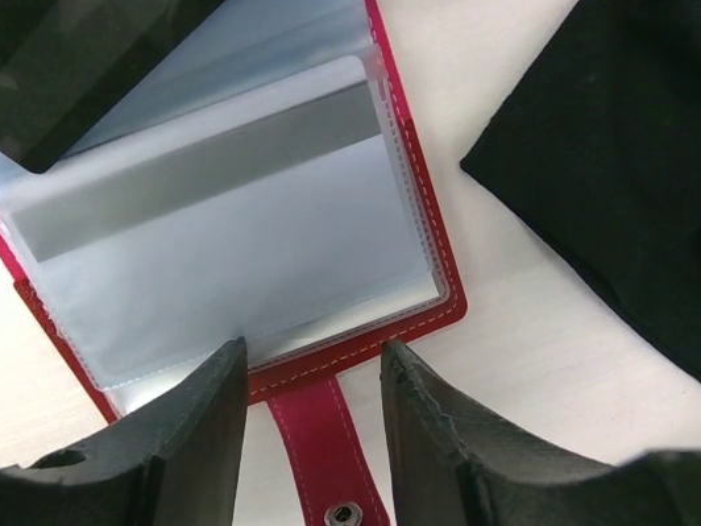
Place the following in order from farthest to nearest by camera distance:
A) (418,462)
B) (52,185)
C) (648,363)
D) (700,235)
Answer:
1. (648,363)
2. (700,235)
3. (52,185)
4. (418,462)

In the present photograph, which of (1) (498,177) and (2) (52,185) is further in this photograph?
(1) (498,177)

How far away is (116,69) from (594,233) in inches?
4.77

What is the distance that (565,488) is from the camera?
4.3 centimetres

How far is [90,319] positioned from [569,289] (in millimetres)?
133

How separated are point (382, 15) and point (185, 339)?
0.295 feet

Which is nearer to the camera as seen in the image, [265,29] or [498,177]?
[265,29]

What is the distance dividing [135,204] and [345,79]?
0.055m

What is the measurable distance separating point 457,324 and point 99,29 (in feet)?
0.386

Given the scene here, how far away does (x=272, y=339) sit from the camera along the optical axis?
142mm

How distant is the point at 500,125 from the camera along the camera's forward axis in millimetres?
148

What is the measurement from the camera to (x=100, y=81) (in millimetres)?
111

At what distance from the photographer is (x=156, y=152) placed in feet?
0.406

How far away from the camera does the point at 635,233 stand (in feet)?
0.514

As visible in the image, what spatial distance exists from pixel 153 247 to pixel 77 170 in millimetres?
23

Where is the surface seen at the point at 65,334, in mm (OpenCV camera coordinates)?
(-69, 17, 133)

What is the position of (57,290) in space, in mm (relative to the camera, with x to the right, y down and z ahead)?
(-68, 6, 127)

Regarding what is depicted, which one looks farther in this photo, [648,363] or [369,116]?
[648,363]

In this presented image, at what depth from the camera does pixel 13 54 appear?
10.1 cm

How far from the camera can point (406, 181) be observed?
0.140m

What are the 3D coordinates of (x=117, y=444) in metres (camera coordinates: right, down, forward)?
(-0.032, 0.025, 0.077)

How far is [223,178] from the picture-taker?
0.128m

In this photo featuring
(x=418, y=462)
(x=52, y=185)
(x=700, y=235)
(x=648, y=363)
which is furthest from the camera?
(x=648, y=363)
